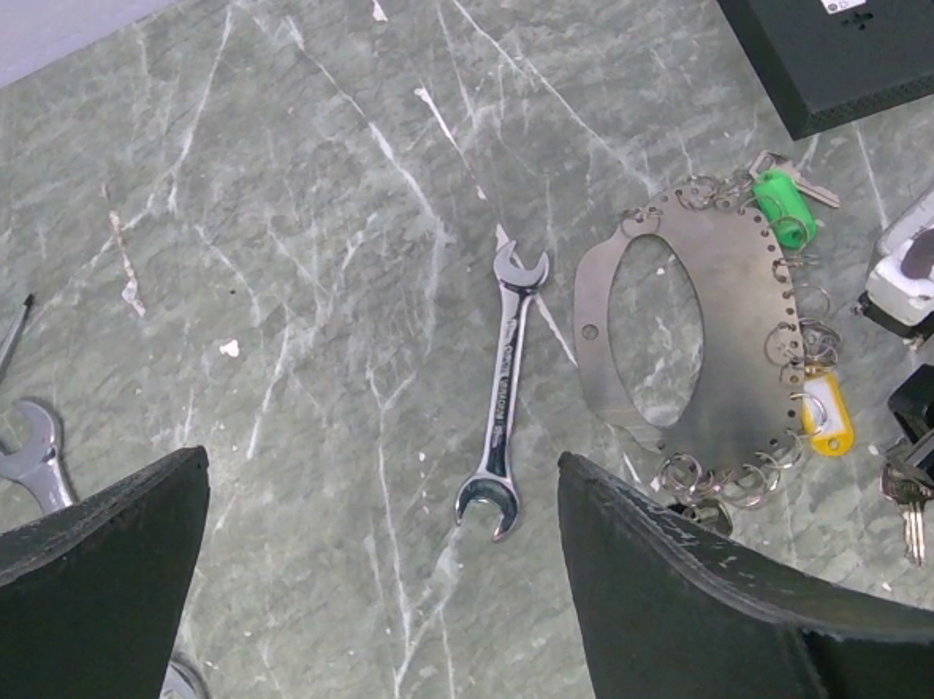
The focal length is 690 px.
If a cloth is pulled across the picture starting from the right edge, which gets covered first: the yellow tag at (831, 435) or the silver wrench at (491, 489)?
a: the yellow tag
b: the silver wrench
a
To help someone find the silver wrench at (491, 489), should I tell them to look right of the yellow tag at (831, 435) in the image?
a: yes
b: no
b
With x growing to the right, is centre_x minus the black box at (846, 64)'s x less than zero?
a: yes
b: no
a
